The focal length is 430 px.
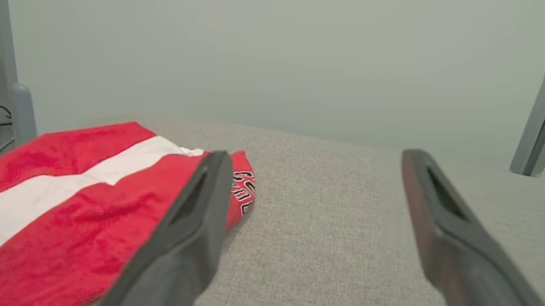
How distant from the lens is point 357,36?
71.0cm

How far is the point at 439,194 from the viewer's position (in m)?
0.09

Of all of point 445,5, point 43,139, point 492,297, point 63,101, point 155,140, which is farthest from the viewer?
point 63,101

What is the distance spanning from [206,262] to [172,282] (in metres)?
0.01

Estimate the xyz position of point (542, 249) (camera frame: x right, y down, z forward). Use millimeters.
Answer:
(222, 82, 339)

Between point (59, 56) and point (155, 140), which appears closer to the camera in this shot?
point (155, 140)

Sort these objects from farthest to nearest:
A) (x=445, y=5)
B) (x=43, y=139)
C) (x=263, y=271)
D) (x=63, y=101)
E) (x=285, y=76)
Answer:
(x=63, y=101), (x=285, y=76), (x=445, y=5), (x=43, y=139), (x=263, y=271)

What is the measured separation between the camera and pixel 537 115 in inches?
27.99

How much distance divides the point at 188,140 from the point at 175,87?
374 millimetres

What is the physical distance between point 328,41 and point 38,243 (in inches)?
22.35

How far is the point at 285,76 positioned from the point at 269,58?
0.04 metres

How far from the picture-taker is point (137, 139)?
1.317 feet

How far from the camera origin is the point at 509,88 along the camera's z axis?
0.69 meters

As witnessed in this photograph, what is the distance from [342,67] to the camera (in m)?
0.74

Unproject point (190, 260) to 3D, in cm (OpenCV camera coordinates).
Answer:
(-1.4, 1.9, 8.2)

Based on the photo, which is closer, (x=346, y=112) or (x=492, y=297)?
(x=492, y=297)

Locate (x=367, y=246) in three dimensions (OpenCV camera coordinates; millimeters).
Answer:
(72, 71, 329)

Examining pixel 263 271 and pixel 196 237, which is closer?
pixel 196 237

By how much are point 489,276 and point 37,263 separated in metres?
0.26

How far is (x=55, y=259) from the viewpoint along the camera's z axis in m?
0.27

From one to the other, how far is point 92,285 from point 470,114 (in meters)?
0.66

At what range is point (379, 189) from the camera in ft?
1.34

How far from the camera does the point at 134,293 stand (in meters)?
0.07
